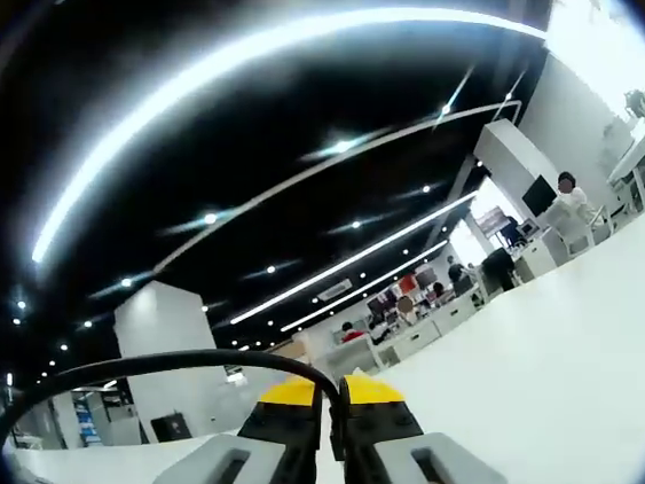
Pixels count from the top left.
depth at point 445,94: 100.5 inches
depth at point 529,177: 99.2 inches
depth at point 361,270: 196.8 inches
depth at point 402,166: 142.6 inches
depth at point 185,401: 72.8 inches
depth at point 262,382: 74.3 inches
